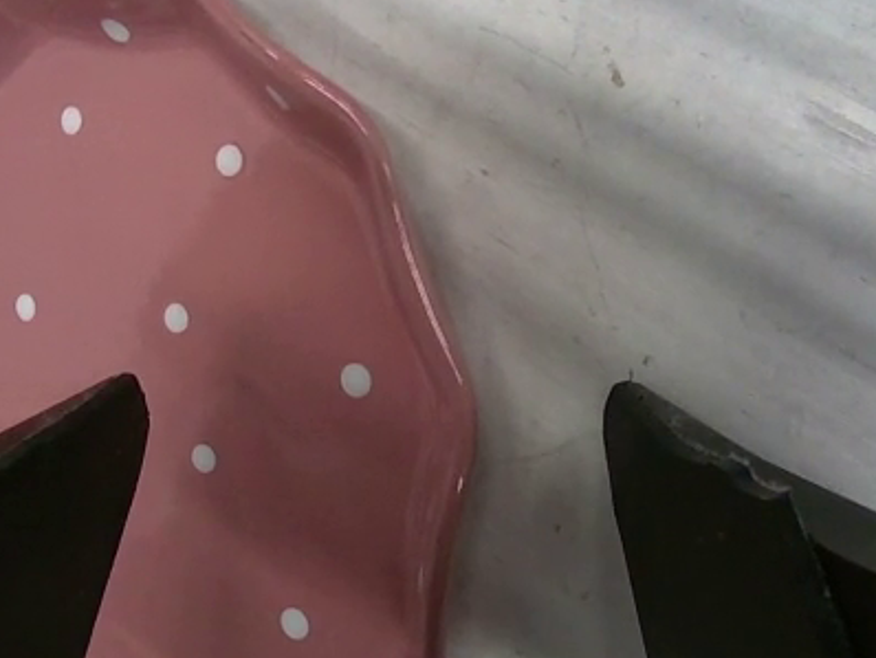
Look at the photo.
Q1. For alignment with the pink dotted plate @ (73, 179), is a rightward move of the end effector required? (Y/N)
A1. N.

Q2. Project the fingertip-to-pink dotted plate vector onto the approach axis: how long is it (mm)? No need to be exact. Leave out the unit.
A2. 63

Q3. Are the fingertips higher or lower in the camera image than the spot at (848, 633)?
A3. Higher.

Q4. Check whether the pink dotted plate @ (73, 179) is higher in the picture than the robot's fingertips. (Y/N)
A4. Y.

